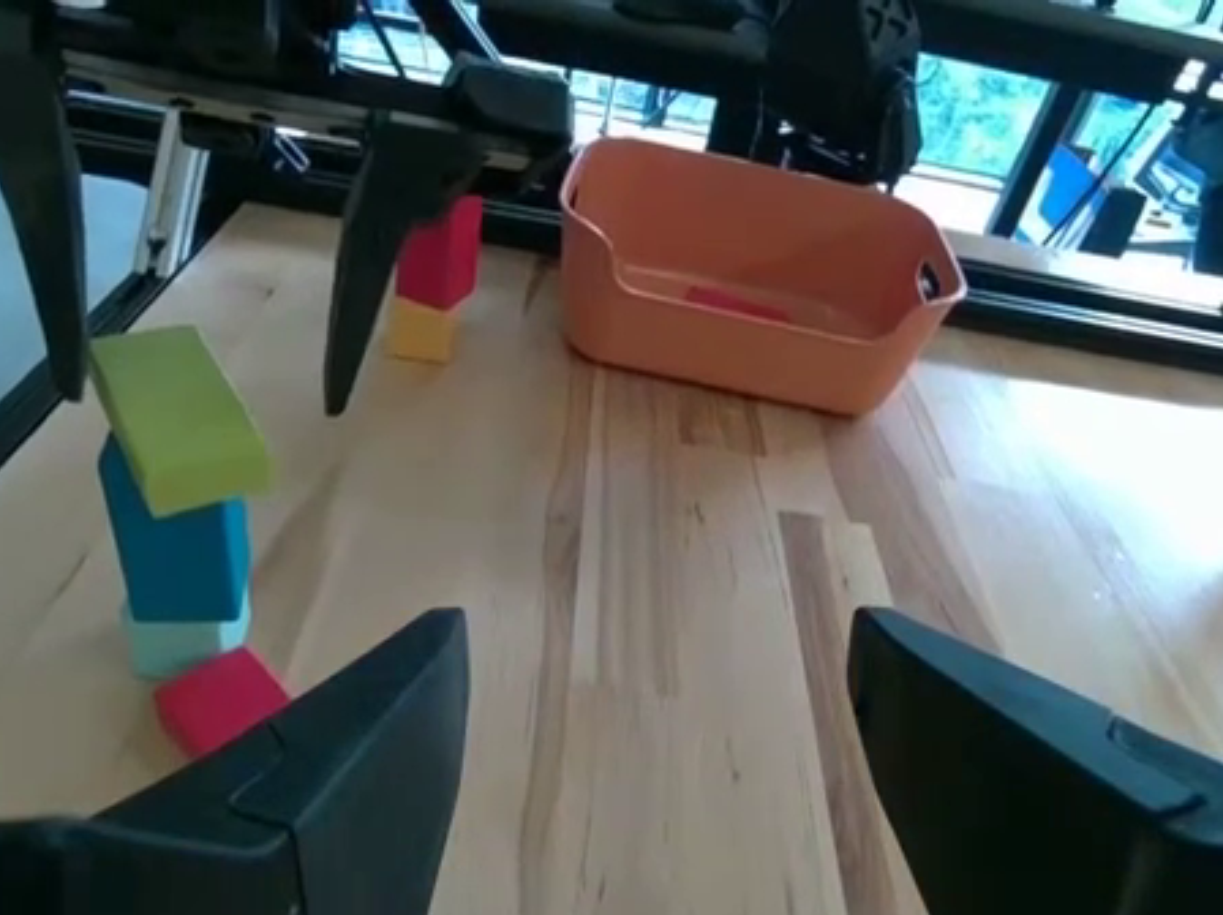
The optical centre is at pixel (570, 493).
Input: What translation vector, in centimetres, points from the camera to the lime-green bar? Axes: x right, y down, z forward.
Output: [-10.3, -2.1, 22.0]
